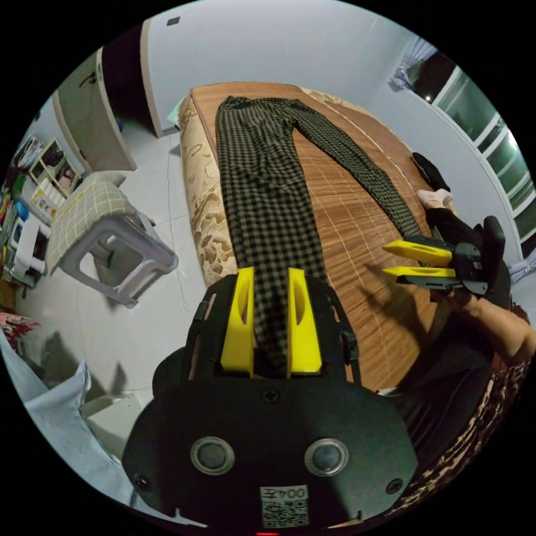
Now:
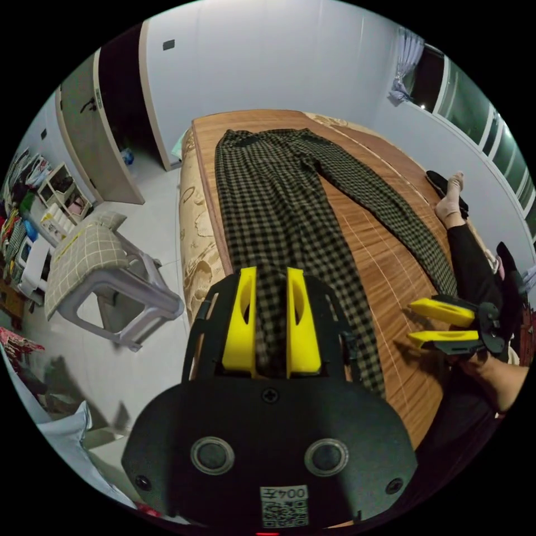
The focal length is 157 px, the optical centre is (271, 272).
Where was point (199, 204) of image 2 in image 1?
[207, 156]
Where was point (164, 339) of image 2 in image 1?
[159, 292]
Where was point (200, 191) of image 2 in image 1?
[207, 147]
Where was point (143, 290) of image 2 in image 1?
[142, 241]
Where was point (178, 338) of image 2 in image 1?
[173, 290]
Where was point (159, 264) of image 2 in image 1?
[153, 224]
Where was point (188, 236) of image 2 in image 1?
[199, 179]
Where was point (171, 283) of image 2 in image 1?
[165, 240]
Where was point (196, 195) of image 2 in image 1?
[203, 150]
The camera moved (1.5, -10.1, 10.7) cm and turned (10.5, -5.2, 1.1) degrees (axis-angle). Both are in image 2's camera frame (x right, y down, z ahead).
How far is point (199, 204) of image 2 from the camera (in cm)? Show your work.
Same point in image 1: (207, 156)
Lens distortion: too large to triangulate
Estimated depth ≈ 33.7 cm
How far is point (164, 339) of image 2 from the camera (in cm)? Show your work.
Same point in image 1: (159, 292)
Lens distortion: too large to triangulate
Estimated depth ≈ 76.4 cm
